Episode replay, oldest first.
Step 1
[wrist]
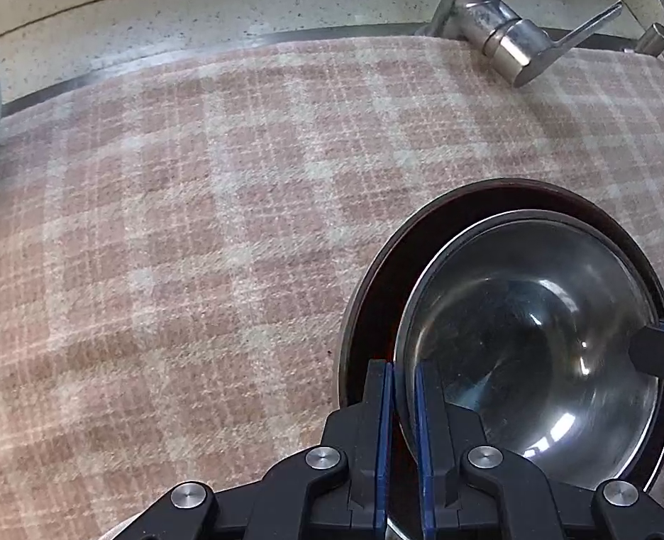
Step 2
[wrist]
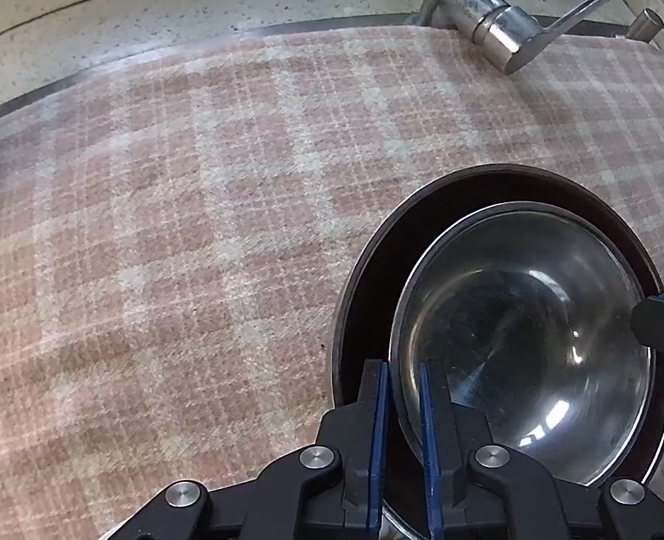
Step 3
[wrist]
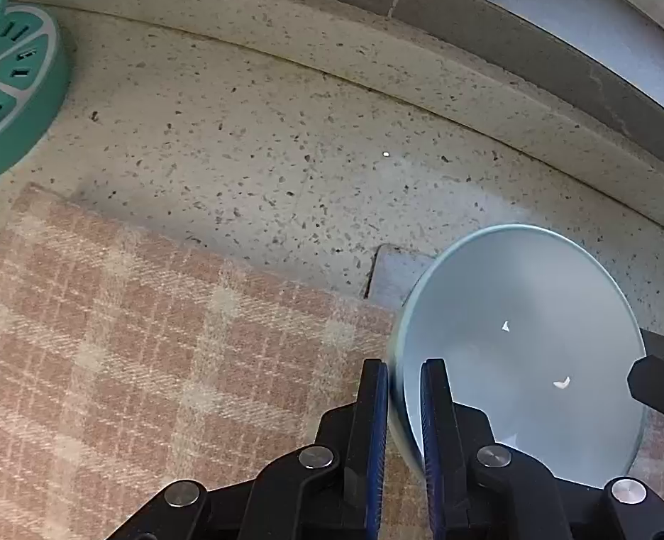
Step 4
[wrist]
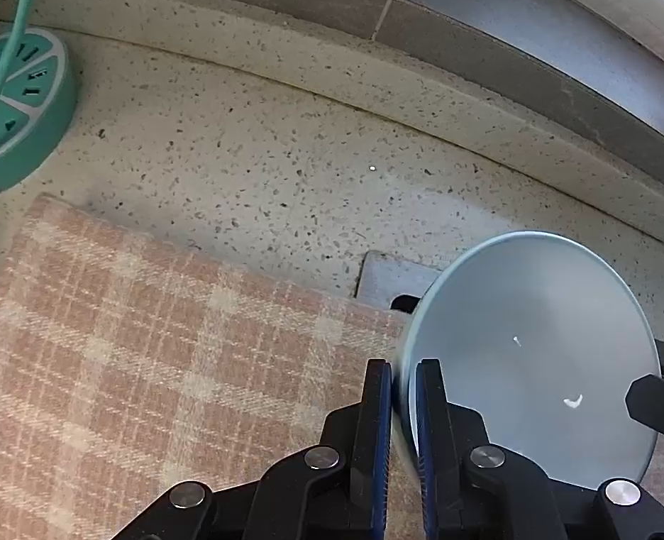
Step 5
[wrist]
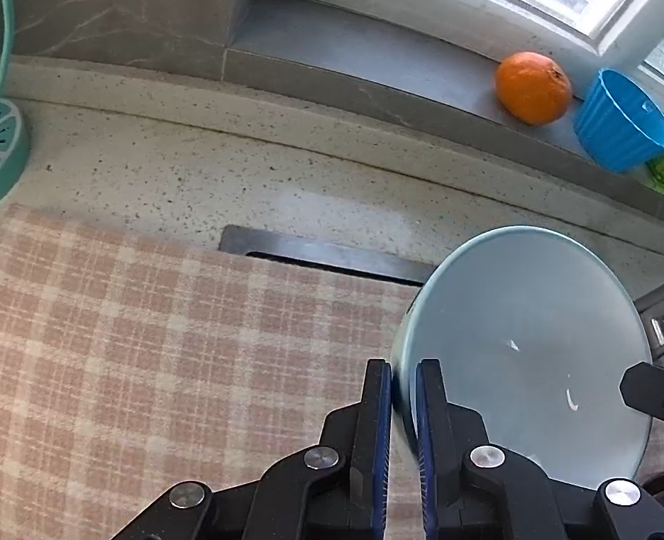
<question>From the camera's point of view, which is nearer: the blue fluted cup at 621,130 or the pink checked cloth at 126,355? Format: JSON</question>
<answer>{"result": "pink checked cloth"}</answer>
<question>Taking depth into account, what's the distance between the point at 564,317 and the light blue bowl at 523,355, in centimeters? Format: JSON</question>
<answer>{"result_cm": 2.3}</answer>
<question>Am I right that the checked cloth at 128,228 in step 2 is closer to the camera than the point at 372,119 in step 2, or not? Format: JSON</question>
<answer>{"result": true}</answer>
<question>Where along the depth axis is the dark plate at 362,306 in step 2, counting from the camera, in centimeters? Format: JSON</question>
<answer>{"result_cm": 12.7}</answer>
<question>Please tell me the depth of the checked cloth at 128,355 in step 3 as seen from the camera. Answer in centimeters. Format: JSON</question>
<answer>{"result_cm": 15.8}</answer>
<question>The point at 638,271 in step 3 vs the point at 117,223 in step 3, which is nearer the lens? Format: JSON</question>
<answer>{"result": "point at 117,223 in step 3"}</answer>
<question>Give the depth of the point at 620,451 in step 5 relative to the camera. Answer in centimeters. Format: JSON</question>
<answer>{"result_cm": 12.7}</answer>
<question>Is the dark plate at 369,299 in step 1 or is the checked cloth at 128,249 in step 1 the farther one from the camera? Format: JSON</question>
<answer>{"result": "checked cloth"}</answer>
